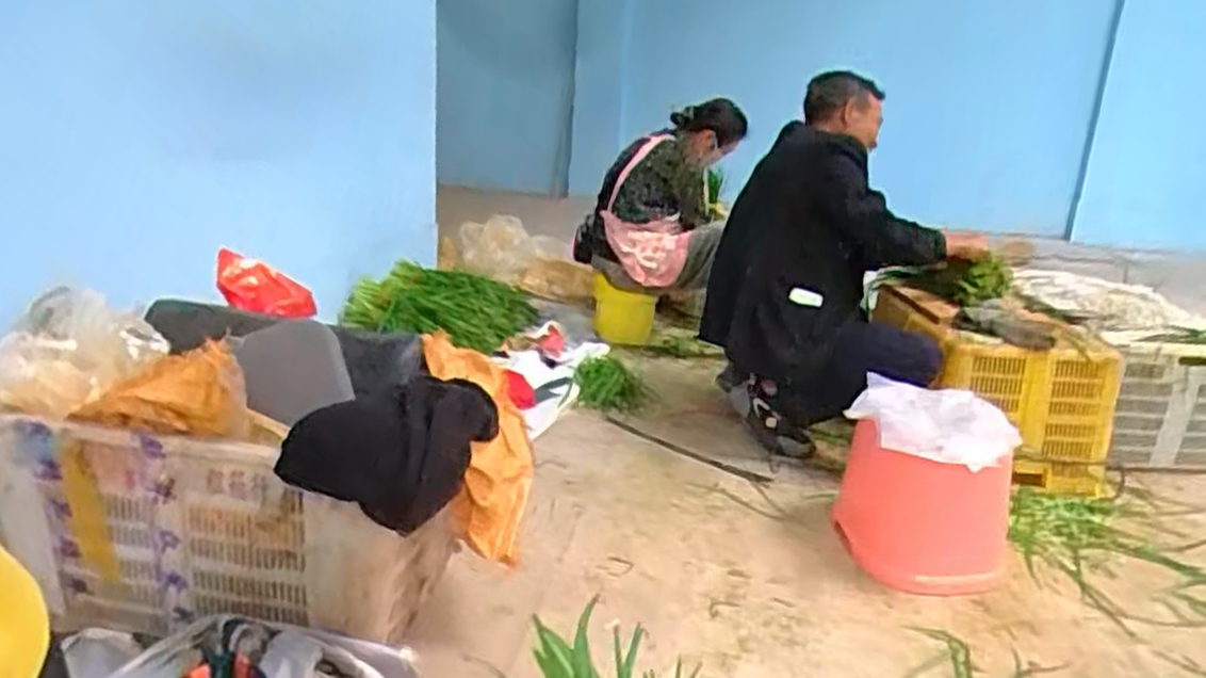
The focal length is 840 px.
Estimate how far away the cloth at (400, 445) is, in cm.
117.4
